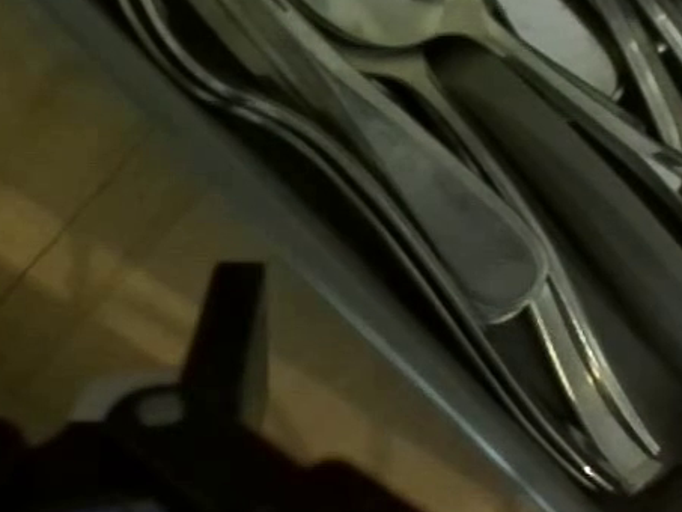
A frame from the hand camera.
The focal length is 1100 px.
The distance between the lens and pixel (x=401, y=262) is 26 centimeters.
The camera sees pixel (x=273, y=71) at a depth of 26 centimeters.
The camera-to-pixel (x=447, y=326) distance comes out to 27 centimeters.
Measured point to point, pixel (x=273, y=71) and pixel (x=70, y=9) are 5 centimeters apart.
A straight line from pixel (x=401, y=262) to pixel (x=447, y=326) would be 2 centimeters long.
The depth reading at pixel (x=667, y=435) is 30 centimeters.
